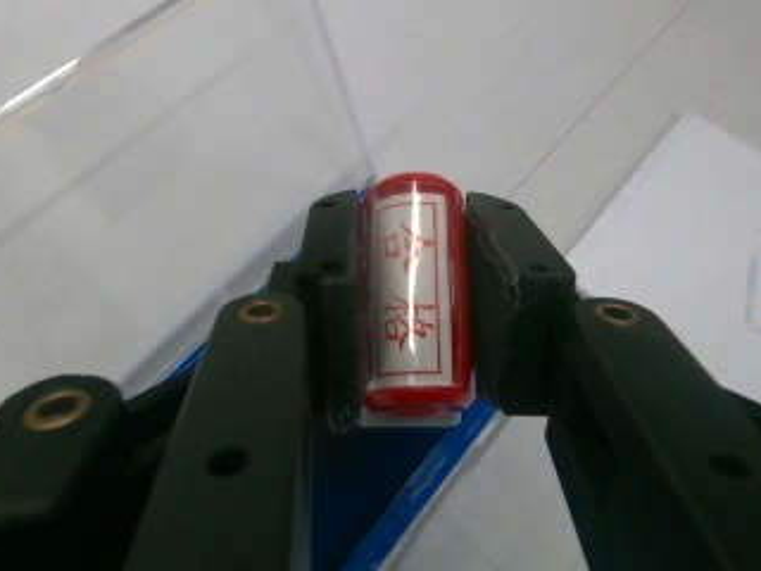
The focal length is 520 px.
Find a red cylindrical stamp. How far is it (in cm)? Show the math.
Pixel: (412, 296)
Opposite edges: (412, 172), (418, 415)
Apparent span = sqrt((418 - 412)^2 + (415 - 172)^2) = 243 px
Real span ≈ 5.0 cm
Depth = focal length * real span / apparent span = 520 * 5.0 / 243 = 10.7 cm
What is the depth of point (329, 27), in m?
0.241
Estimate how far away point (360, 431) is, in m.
0.154
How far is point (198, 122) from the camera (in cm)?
21.6
